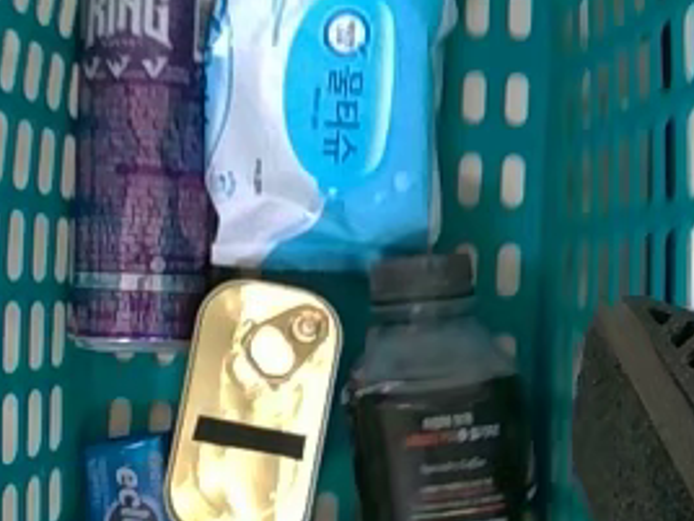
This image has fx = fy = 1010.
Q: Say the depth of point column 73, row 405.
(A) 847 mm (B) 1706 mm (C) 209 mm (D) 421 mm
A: D
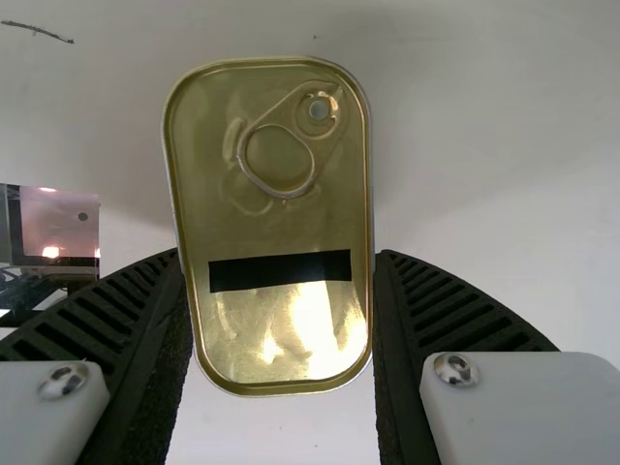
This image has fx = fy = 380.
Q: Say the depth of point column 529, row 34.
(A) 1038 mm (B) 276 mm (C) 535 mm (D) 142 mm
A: D
